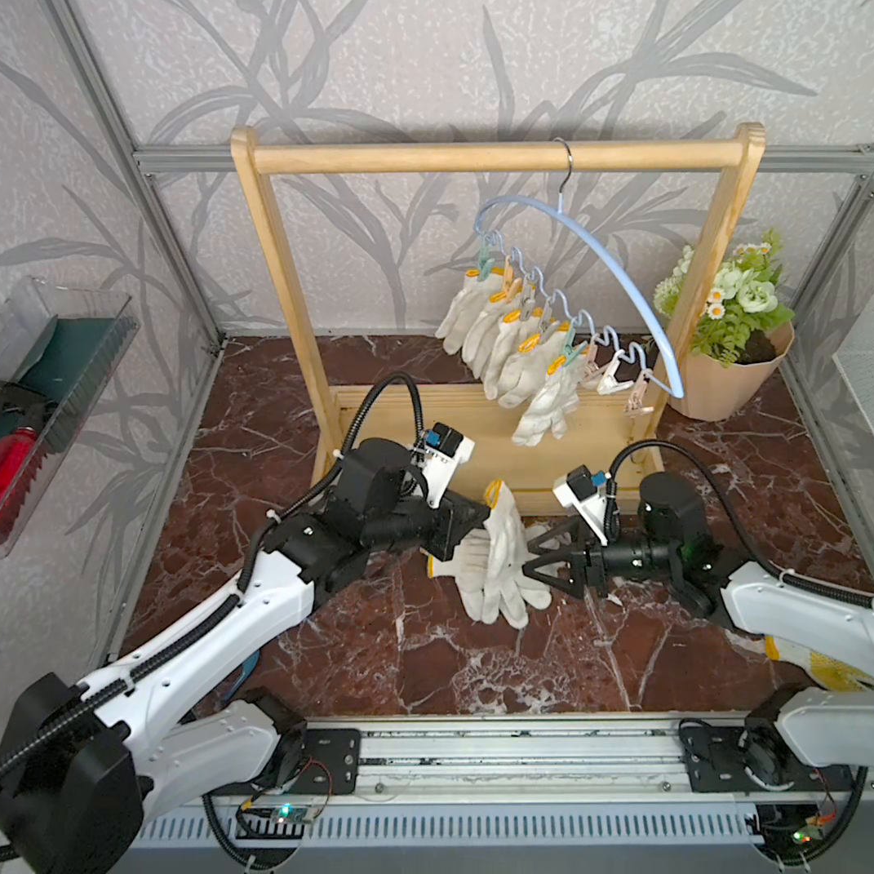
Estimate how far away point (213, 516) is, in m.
0.974
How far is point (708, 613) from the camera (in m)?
0.646
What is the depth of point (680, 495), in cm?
66.9
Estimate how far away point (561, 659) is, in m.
0.833
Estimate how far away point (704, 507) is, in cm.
66.1
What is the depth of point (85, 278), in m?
0.881
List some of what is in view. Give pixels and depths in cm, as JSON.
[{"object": "green cloth in tray", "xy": [59, 370], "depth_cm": 73.8}]
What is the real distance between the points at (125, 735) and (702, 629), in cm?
73.0
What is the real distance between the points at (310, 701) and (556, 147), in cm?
75.1
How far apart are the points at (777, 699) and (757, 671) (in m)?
0.157
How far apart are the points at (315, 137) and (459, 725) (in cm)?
88.7
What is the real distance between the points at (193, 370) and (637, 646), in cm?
96.2
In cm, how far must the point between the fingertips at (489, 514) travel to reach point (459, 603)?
19.6
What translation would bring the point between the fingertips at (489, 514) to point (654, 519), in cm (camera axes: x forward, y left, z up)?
-8.0, -18.5, 1.2
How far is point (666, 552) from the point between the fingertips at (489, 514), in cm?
21.6
